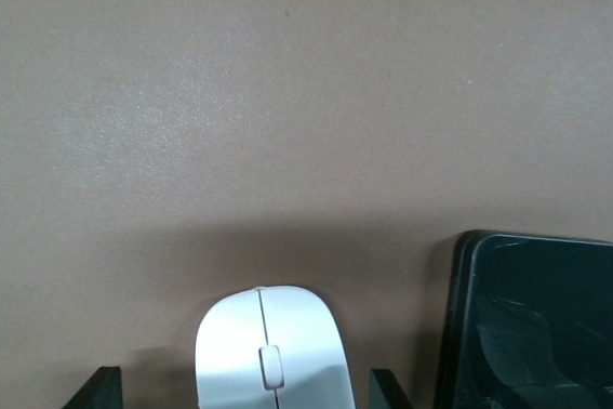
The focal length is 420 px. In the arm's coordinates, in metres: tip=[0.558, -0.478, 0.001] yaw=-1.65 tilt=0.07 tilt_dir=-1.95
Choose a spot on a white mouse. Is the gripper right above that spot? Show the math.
White mouse: pixel (275, 390)
Going straight down, the gripper lands at: (246, 378)
Gap right in the image ~ 0.010 m
Gap up in the image ~ 0.000 m
Image right, in the arm's axes = (cos(yaw), sin(yaw)) = (cos(-1.65), sin(-1.65)) = (-0.079, -0.997)
Image up, in the arm's axes = (-sin(yaw), cos(yaw)) = (0.997, -0.079)
Move = gap right * image right + gap up * image up = 0.010 * (-0.079, -0.997) + 0.000 * (0.997, -0.079) = (-0.001, -0.010) m
Target = tip + move = (0.558, -0.478) + (-0.001, -0.010) = (0.557, -0.488) m
Length of the move = sqrt((-0.001)**2 + (-0.010)**2) = 0.010 m
Lined up (within 0.02 m)? 0.010 < 0.02, so yes
